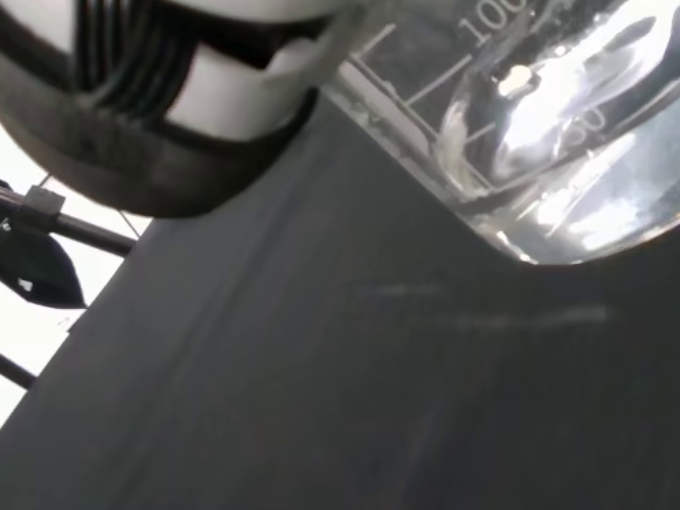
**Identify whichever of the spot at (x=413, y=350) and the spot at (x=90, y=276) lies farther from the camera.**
the spot at (x=90, y=276)

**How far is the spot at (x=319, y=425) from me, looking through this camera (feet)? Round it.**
1 ft

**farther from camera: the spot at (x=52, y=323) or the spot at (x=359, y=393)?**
the spot at (x=52, y=323)

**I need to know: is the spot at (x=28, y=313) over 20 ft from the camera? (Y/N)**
N

